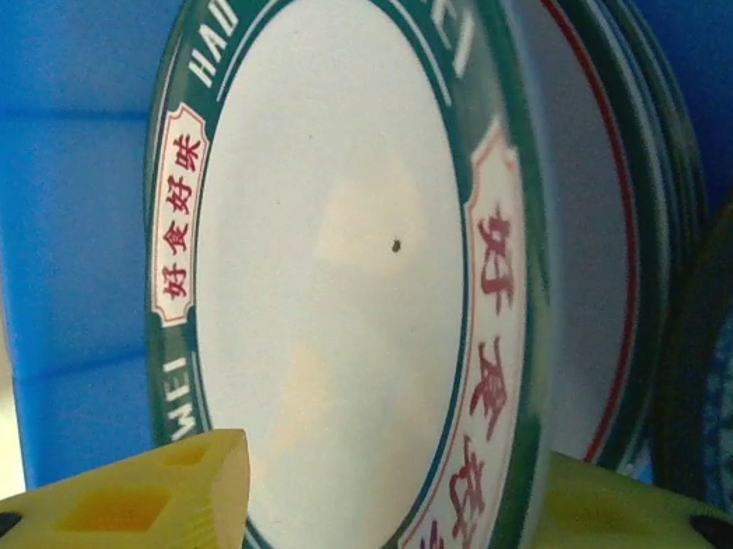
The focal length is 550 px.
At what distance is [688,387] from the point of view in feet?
0.28

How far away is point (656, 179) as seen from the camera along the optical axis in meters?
0.09

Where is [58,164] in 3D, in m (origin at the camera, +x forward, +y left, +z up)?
(0.179, 0.104, 0.037)

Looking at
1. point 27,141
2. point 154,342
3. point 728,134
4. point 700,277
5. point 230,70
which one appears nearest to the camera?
point 700,277

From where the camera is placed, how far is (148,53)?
0.593 ft

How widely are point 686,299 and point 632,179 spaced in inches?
0.81

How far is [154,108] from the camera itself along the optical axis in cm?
17.3

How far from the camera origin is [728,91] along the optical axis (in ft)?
0.33

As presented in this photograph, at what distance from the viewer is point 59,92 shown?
17.2 centimetres

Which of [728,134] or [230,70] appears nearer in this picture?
[728,134]

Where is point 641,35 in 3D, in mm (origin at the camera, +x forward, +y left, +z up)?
(93, -46, 41)

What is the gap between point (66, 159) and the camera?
18.0cm

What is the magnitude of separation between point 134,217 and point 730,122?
0.593 feet

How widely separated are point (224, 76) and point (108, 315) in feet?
0.35

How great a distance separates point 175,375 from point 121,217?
0.199 ft

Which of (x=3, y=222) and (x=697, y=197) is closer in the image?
(x=697, y=197)

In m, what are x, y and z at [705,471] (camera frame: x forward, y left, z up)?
(0.086, -0.052, -0.030)

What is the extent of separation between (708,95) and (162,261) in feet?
0.52

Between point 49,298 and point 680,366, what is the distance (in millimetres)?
190

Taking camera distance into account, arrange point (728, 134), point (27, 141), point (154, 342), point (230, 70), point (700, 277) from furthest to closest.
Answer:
point (154, 342)
point (27, 141)
point (230, 70)
point (728, 134)
point (700, 277)

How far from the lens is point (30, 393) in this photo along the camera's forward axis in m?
0.20

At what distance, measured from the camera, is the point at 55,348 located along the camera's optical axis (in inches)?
7.66

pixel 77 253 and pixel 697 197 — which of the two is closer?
pixel 697 197
